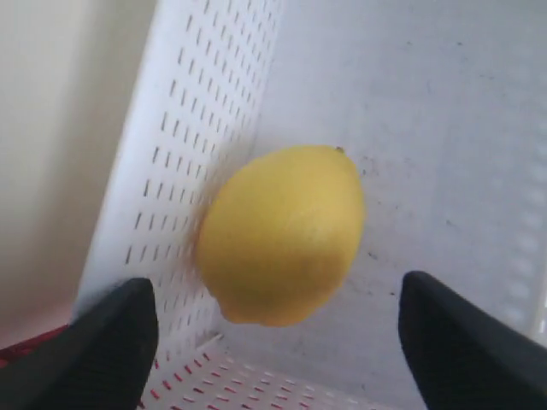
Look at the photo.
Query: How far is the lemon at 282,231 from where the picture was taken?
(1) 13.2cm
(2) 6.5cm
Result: 1
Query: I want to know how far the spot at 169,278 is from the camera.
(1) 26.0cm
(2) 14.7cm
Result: 2
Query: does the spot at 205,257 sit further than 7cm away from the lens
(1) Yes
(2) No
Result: 1
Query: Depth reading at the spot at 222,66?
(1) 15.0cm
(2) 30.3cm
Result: 1
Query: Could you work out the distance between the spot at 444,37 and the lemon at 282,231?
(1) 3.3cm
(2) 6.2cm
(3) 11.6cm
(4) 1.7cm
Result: 3
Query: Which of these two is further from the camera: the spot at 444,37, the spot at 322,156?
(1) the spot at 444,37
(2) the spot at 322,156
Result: 1
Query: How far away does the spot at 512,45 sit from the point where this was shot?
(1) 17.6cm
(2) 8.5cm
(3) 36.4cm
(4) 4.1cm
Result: 1
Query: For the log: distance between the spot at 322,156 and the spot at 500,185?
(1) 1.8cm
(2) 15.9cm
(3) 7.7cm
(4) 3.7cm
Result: 3
